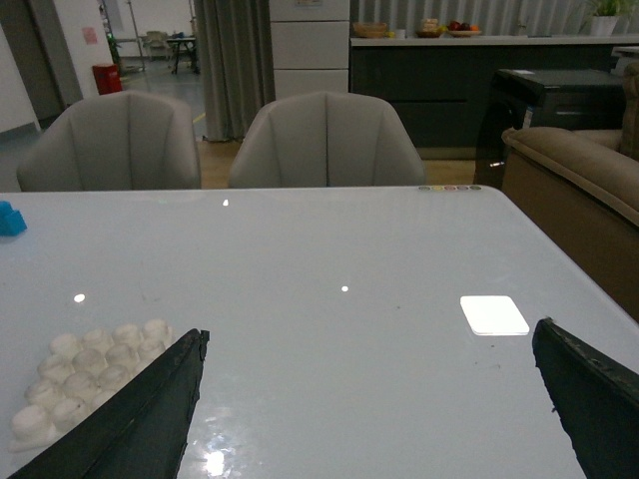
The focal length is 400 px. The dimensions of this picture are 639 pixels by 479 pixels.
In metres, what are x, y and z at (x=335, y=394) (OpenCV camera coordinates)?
(0.016, 0.155, 0.408)

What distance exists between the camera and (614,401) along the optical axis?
0.074 meters

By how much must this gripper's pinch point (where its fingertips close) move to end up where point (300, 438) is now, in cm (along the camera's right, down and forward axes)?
(-2.6, 15.7, 26.5)

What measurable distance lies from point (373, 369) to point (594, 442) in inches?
14.55

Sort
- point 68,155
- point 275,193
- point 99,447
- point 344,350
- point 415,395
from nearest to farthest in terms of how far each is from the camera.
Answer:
point 99,447 < point 415,395 < point 344,350 < point 275,193 < point 68,155

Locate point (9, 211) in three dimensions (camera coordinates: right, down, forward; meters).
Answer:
(-0.560, -0.060, 0.710)

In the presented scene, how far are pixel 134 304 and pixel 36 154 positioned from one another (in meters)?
0.752

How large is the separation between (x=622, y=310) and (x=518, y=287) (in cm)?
12.6

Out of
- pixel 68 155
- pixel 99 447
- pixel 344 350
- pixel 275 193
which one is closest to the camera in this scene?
pixel 99 447

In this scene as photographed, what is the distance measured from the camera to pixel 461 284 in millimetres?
573

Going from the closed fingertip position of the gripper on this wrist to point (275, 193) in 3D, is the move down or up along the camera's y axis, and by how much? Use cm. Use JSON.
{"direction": "up", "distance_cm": 13.7}

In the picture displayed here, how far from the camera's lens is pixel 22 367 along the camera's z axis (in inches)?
17.53

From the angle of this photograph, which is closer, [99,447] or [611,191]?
[99,447]

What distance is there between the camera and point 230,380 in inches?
16.77

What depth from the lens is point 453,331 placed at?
487 mm

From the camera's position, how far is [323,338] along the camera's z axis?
0.481 m

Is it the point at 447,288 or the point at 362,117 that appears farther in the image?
the point at 362,117

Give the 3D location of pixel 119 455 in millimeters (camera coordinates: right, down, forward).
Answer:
(-33, 35, 65)

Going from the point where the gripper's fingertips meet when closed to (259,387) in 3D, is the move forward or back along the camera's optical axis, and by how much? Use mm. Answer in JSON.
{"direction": "forward", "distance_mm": 317}

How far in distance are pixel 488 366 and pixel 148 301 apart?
17.44 inches

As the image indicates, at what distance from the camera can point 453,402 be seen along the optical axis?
39.7cm

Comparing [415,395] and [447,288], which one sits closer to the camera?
[415,395]

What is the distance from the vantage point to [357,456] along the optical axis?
351mm

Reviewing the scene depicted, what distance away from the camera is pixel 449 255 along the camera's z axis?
2.107ft

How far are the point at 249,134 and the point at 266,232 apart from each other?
1.156ft

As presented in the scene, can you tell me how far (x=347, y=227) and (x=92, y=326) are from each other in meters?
0.437

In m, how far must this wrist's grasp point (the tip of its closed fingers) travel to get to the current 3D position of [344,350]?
0.377
